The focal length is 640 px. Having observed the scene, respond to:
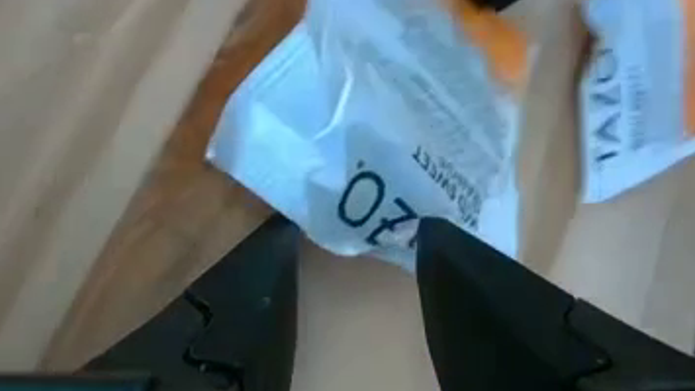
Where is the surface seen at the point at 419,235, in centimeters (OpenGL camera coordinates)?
(1.2, -0.6, -10.7)

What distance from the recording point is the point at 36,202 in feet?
0.278

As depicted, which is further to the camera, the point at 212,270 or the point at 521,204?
the point at 521,204

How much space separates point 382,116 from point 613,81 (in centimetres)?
10.0

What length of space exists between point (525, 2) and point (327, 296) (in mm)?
91

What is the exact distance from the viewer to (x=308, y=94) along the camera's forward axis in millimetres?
108

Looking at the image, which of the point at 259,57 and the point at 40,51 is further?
the point at 259,57

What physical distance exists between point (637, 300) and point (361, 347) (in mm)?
124

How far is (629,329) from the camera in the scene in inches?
2.82

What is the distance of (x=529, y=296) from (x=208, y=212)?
5.2 centimetres

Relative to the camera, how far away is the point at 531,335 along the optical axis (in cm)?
7.0

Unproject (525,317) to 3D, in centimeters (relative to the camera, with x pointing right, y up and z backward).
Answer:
(2.0, -1.3, -7.3)

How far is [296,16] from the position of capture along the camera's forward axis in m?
0.111

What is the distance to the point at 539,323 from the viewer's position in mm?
72

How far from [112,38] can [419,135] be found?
0.199ft

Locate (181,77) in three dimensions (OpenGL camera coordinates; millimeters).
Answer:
(-26, 19, -97)

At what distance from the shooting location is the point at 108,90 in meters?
0.090

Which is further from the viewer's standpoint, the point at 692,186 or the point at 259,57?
the point at 692,186

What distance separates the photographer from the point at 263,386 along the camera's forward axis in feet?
0.231

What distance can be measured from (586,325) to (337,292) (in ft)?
0.198

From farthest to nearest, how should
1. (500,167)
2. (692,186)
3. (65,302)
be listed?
(692,186), (500,167), (65,302)

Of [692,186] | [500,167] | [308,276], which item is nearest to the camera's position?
[308,276]

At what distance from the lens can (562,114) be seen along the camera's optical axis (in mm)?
175
